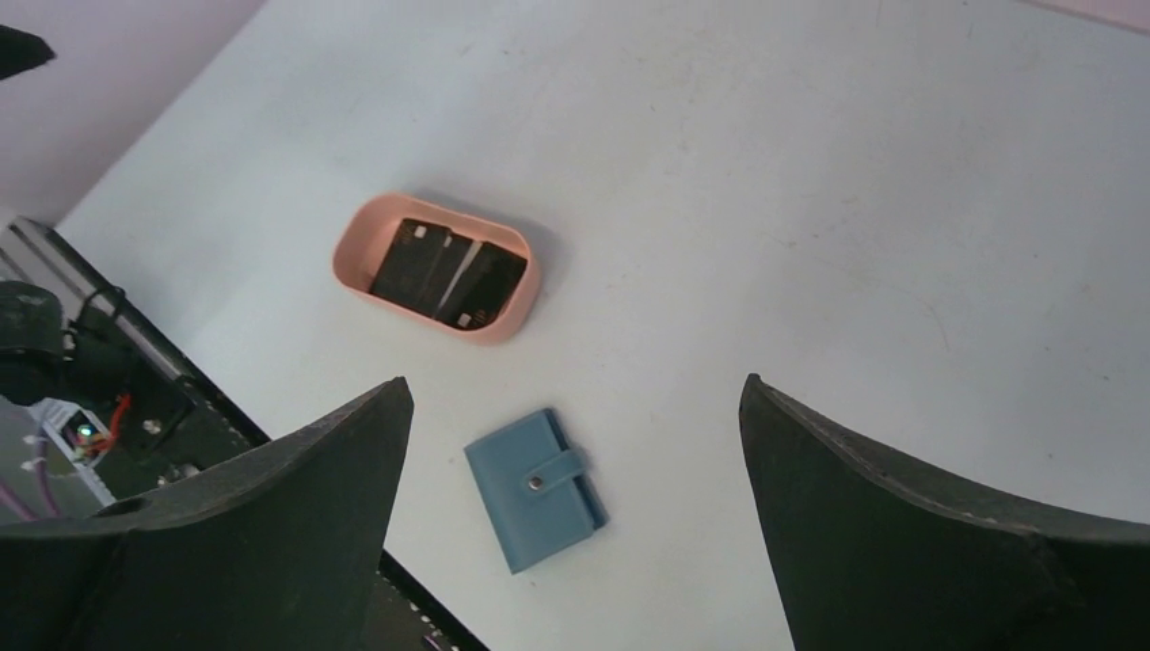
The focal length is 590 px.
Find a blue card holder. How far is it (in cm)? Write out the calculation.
Location: (544, 509)
Edges: (508, 425), (560, 549)
Apparent size = sqrt((560 - 508)^2 + (549 - 425)^2) = 134 px
Actual size ≈ 10.2 cm
Distance from the camera = focal length * actual size / apparent size = 590 * 10.2 / 134 = 44.9 cm
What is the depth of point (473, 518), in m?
0.463
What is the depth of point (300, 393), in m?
0.539
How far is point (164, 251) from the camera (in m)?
0.639
